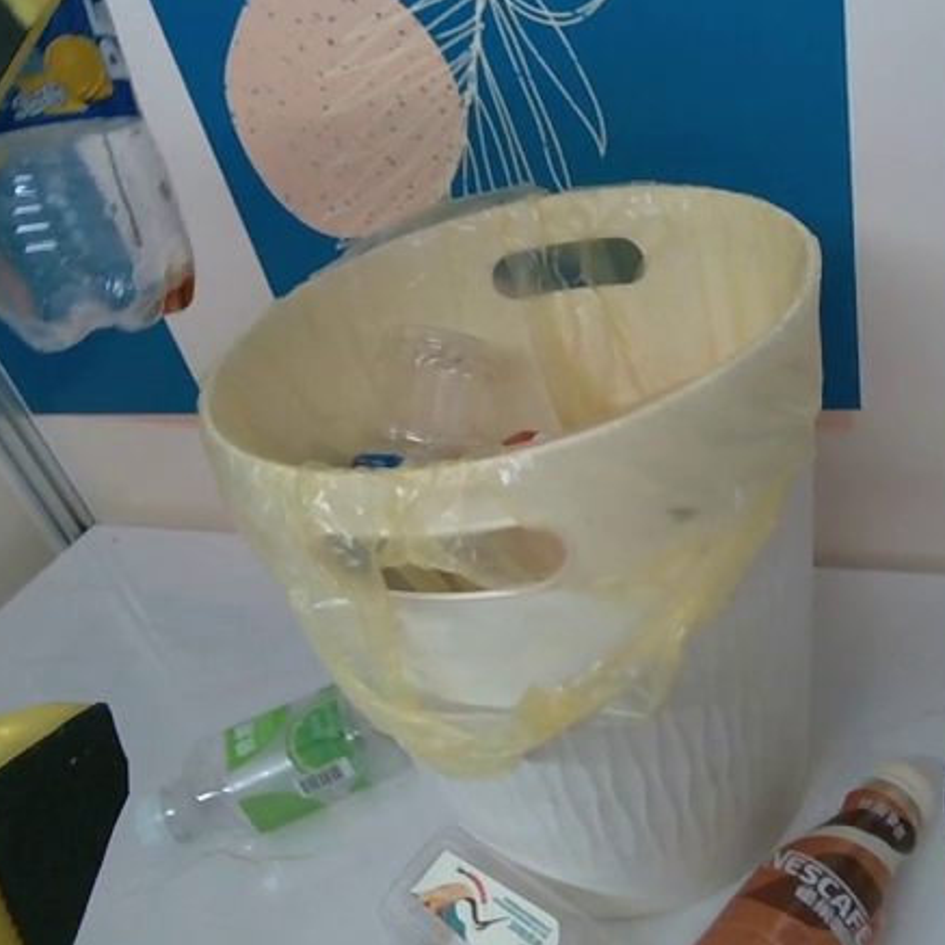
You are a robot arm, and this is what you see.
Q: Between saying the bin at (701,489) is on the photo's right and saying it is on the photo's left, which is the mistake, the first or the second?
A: the second
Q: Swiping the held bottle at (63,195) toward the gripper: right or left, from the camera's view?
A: right
